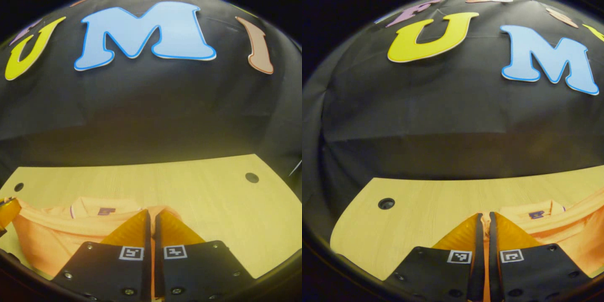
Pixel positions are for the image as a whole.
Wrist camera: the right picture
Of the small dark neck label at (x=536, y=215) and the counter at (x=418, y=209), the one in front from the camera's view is the small dark neck label.
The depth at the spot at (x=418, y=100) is 0.383 m.
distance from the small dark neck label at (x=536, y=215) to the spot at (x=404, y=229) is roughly 0.311 m
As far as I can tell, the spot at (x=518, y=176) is 0.435 m from the camera.
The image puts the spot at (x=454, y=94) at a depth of 0.367 m.
